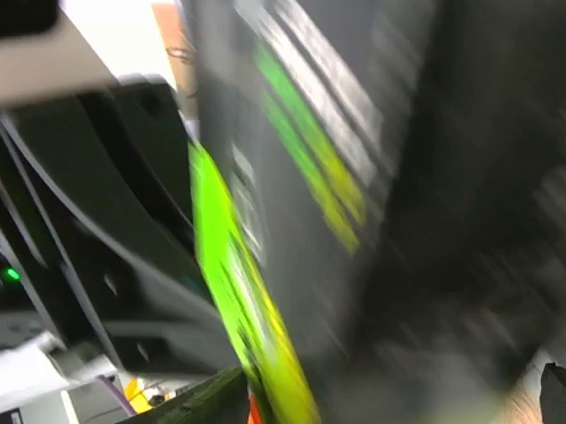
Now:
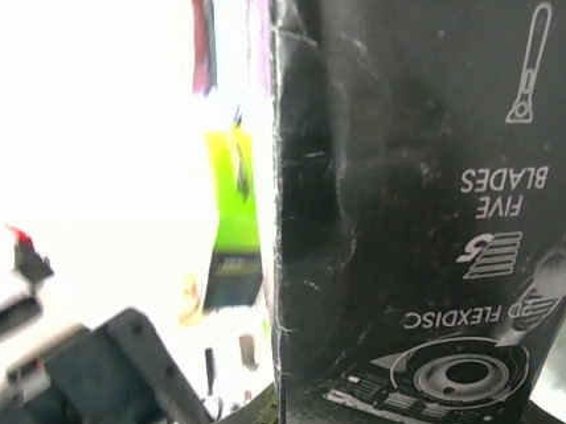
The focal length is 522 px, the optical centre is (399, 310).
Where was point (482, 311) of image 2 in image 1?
moved
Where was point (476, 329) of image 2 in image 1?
moved
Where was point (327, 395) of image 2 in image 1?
moved
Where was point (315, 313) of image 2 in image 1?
moved
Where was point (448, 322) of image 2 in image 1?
moved
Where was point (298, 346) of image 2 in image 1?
moved
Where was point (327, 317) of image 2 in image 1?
moved
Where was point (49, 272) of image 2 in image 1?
out of view
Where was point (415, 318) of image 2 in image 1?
moved
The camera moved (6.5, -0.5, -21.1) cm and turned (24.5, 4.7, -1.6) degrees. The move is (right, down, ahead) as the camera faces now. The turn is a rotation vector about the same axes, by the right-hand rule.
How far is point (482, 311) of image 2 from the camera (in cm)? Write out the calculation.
Match in image 1: it moved, so can't triangulate
Depth by eye ≈ 7.9 cm
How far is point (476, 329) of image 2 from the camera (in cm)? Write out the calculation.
Match in image 1: it moved, so can't triangulate
Depth by eye ≈ 8.1 cm
